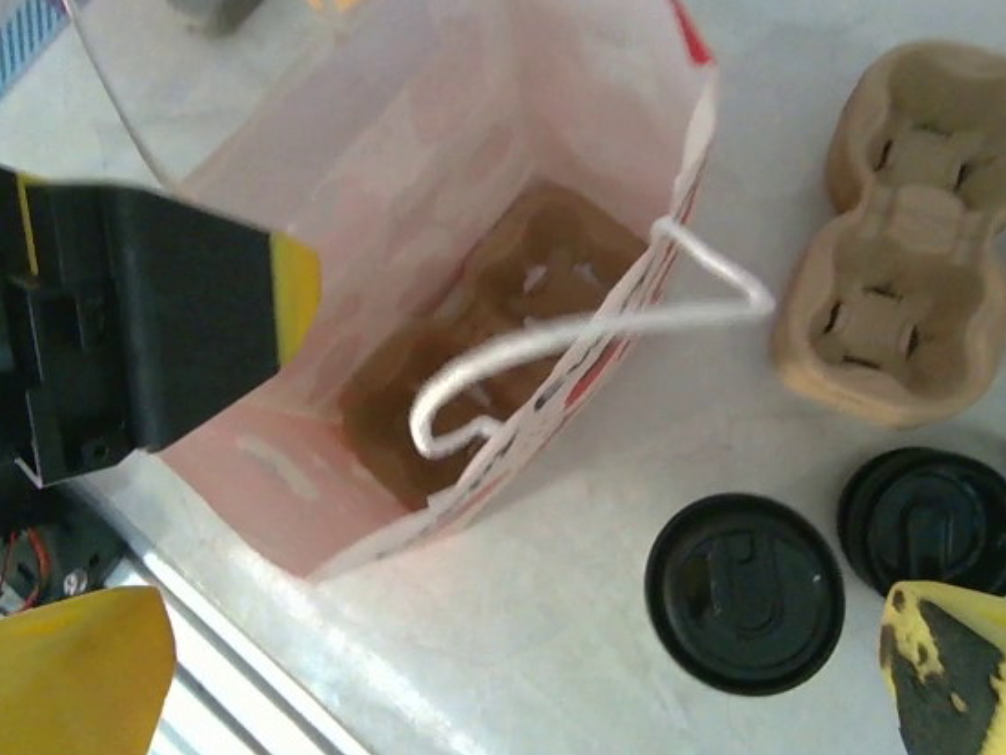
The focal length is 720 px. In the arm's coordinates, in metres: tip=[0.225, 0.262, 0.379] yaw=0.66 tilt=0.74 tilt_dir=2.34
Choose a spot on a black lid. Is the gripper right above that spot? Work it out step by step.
Black lid: pixel (746, 595)
Going straight down, the gripper lands at: (581, 566)
Gap right in the image ≈ 0.075 m
Gap up in the image ≈ -0.011 m
Image right, in the arm's axes = (cos(yaw), sin(yaw)) = (cos(0.66), sin(0.66)) = (0.790, 0.613)
Image up, in the arm's axes = (-sin(yaw), cos(yaw)) = (-0.613, 0.790)
Move = gap right · image right + gap up · image up = 0.075 · (0.790, 0.613) + (-0.011) · (-0.613, 0.790) = (0.066, 0.037) m
Goal = tip + move = (0.225, 0.262) + (0.066, 0.037) = (0.291, 0.299) m
Length of the move = √(0.066² + 0.037²) = 0.076 m
Lined up (within 0.02 m)? 0.076 ≥ 0.02, so no
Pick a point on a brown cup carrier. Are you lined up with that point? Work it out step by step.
Brown cup carrier: pixel (892, 329)
Going straight down, the gripper lands at: (581, 566)
Gap right in the image ≈ 0.184 m
Gap up in the image ≈ 0.129 m
Image right, in the arm's axes = (cos(yaw), sin(yaw)) = (cos(0.66), sin(0.66)) = (0.790, 0.613)
Image up, in the arm's axes = (-sin(yaw), cos(yaw)) = (-0.613, 0.790)
Move = gap right · image right + gap up · image up = 0.184 · (0.790, 0.613) + 0.129 · (-0.613, 0.790) = (0.066, 0.215) m
Goal = tip + move = (0.225, 0.262) + (0.066, 0.215) = (0.291, 0.477) m
Length of the move = √(0.066² + 0.215²) = 0.225 m
Lined up (within 0.02 m)? 0.225 ≥ 0.02, so no
